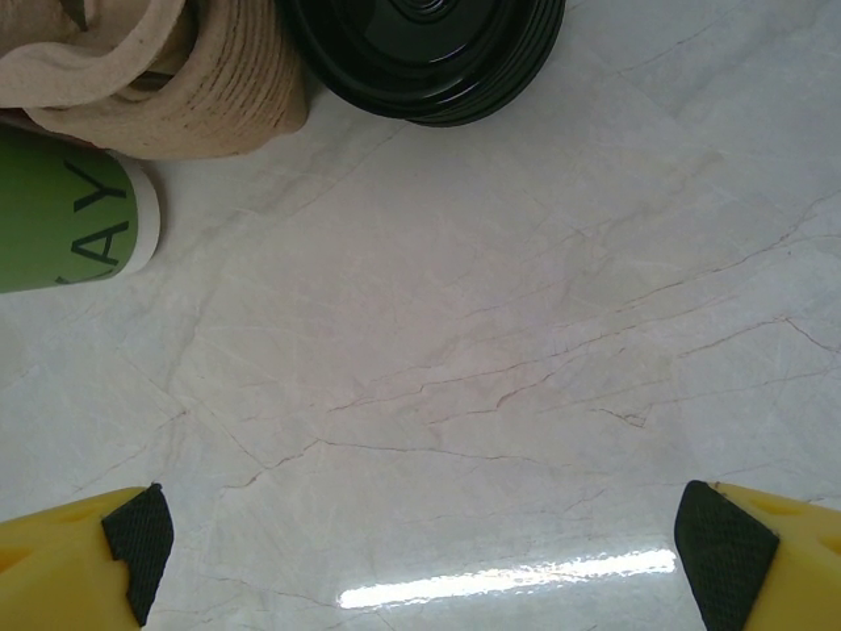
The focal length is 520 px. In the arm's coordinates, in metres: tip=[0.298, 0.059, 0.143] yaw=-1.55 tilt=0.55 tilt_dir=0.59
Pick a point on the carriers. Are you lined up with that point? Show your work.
Carriers: pixel (171, 79)
Where the gripper would land: (518, 397)
Error right in the image ≈ -0.096 m
Error up in the image ≈ 0.111 m
Image right, in the arm's axes = (cos(yaw), sin(yaw)) = (cos(-1.55), sin(-1.55)) = (0.021, -1.000)
Image up, in the arm's axes = (-sin(yaw), cos(yaw)) = (1.000, 0.021)
Move = error right × image right + error up × image up = -0.096 × (0.021, -1.000) + 0.111 × (1.000, 0.021) = (0.109, 0.098) m
Goal = tip + move = (0.298, 0.059) + (0.109, 0.098) = (0.407, 0.157) m
Distance to move = √(0.109² + 0.098²) = 0.147 m
Lined up (within 0.02 m)? 0.147 ≥ 0.02, so no
